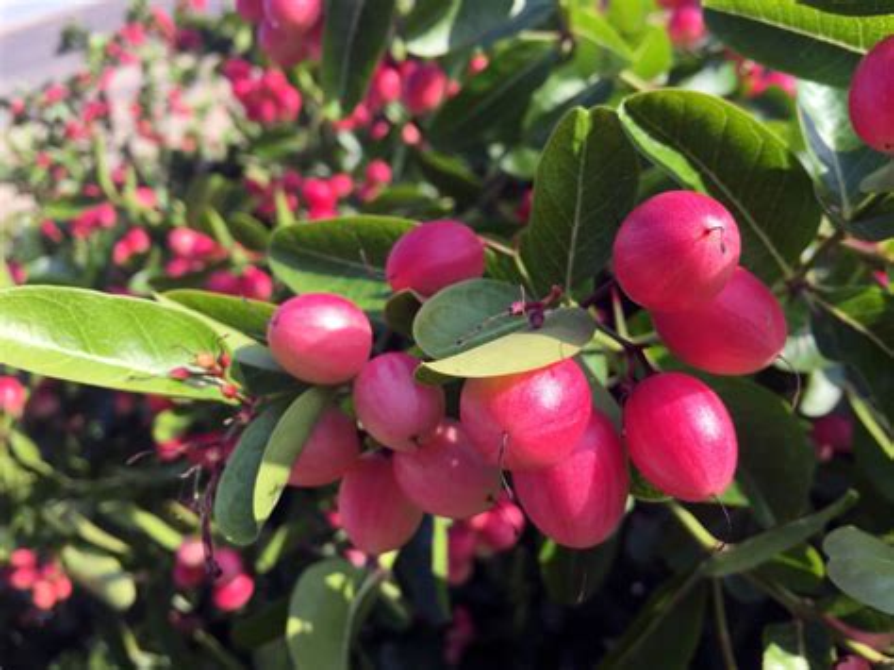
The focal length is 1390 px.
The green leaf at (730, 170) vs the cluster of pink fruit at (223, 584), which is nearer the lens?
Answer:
the green leaf
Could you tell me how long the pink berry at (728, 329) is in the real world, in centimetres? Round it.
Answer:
about 2 centimeters
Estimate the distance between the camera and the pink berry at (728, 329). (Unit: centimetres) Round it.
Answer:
about 22 centimeters
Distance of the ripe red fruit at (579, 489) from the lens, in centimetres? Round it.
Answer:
about 21 centimeters
